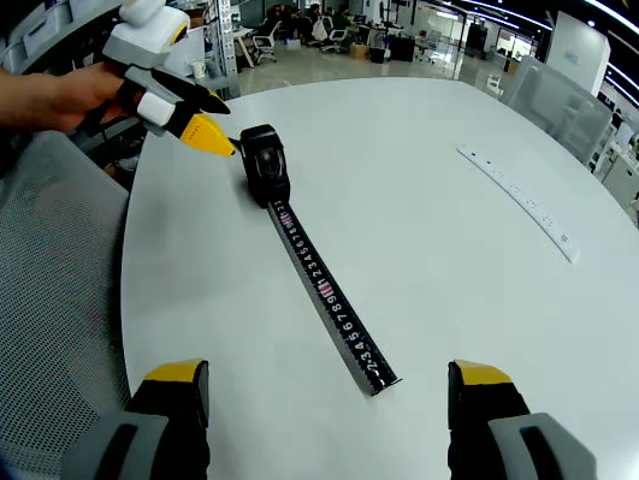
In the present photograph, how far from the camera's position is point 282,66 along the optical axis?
350.2 centimetres

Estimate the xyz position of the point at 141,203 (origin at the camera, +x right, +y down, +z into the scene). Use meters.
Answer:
(-0.275, -0.057, 0.324)

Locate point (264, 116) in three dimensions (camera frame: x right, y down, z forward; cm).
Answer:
(-11.6, -26.0, 48.2)

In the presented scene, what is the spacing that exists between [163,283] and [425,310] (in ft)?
0.90

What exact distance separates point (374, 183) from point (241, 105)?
0.41m

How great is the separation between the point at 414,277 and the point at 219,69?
51.38 inches

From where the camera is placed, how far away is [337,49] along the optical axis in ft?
13.68

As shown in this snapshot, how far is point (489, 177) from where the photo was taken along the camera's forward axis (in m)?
0.36

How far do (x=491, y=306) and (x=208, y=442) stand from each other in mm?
302

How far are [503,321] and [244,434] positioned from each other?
10.66 inches

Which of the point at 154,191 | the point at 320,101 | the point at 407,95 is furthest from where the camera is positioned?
the point at 407,95

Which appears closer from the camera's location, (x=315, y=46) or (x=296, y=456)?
(x=296, y=456)

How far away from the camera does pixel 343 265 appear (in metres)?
0.26

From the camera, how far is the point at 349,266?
0.838 ft

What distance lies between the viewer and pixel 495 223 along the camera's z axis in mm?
296

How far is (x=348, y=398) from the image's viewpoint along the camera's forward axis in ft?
0.58

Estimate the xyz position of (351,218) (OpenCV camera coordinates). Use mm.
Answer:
(38, -25, 297)

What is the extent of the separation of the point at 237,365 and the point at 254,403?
0.121 ft

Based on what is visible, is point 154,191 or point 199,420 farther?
point 154,191

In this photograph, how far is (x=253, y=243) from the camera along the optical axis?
274 mm

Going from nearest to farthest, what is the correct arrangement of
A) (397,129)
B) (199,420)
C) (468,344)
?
(199,420) → (468,344) → (397,129)

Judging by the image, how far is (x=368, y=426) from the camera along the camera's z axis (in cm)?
16.1

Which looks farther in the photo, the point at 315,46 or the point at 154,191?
the point at 315,46
